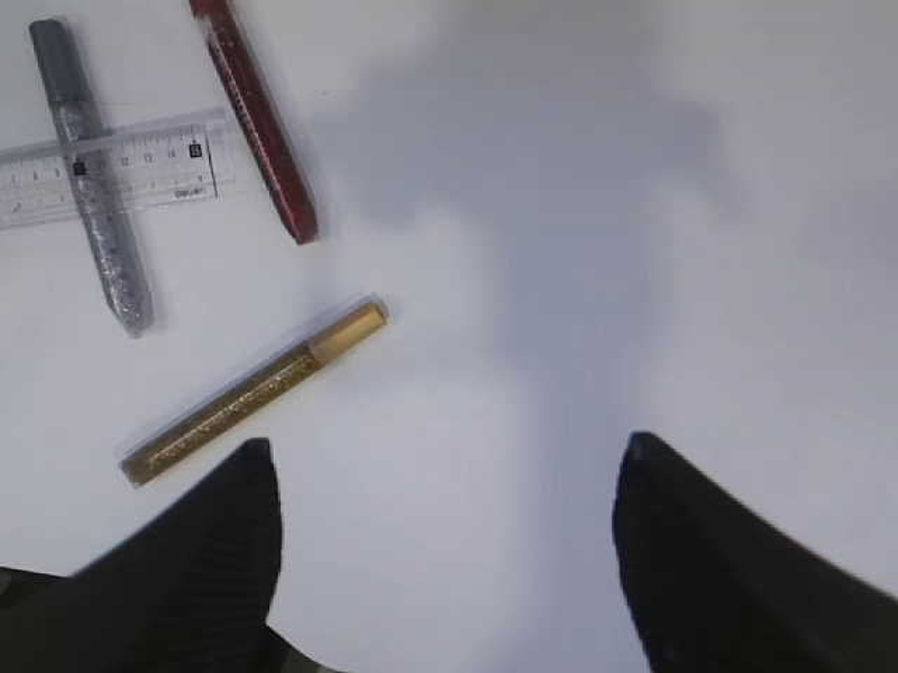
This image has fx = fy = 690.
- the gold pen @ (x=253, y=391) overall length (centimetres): 13
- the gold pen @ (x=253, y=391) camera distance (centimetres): 29
